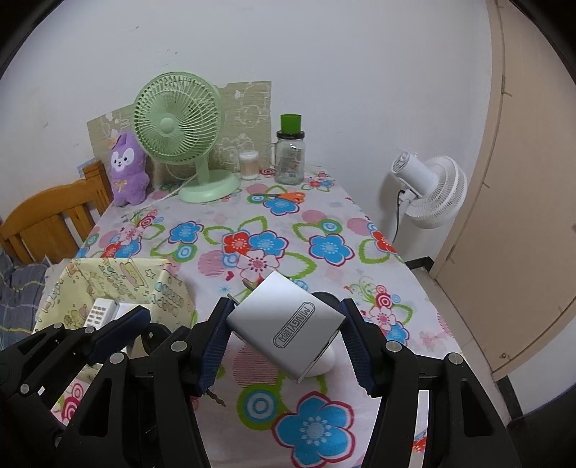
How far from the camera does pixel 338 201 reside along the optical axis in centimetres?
51.4

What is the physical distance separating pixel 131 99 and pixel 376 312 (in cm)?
78.0

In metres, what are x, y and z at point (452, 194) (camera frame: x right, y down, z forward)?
(0.517, -0.161, 0.531)

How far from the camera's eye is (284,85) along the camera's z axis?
511mm

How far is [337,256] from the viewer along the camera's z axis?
0.368 meters

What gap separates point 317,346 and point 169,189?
642 millimetres

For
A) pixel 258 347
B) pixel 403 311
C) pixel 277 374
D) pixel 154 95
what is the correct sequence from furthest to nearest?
pixel 154 95 > pixel 403 311 > pixel 277 374 > pixel 258 347

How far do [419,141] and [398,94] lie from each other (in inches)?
8.92

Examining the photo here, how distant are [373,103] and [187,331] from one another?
785 millimetres

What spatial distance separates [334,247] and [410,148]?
0.650 metres

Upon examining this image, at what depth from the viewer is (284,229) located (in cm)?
42.3

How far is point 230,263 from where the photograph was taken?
35.4cm

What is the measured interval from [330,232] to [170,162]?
0.385m

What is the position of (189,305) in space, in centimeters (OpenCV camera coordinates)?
(-12.7, 7.8, 26.4)

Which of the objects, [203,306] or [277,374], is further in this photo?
[203,306]

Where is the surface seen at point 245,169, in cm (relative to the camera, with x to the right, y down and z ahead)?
(-11.4, -21.5, 59.0)

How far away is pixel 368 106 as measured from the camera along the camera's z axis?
0.585 metres

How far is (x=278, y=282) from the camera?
112 mm

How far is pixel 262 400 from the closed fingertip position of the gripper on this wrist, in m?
0.149

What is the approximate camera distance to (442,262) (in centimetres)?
114.1

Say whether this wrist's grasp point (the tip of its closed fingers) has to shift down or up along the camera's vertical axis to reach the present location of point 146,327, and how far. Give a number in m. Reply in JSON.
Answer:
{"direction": "down", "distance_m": 0.019}

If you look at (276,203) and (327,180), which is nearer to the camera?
(276,203)

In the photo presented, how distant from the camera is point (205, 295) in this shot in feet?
0.997

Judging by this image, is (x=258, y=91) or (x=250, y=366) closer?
(x=250, y=366)

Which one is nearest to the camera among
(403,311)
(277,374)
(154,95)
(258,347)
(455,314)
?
(258,347)

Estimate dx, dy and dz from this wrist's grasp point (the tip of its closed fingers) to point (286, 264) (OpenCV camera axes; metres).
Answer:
(0.000, -0.007, 0.225)

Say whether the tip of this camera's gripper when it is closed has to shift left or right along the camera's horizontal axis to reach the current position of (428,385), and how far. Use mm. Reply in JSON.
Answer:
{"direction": "right", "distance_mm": 52}
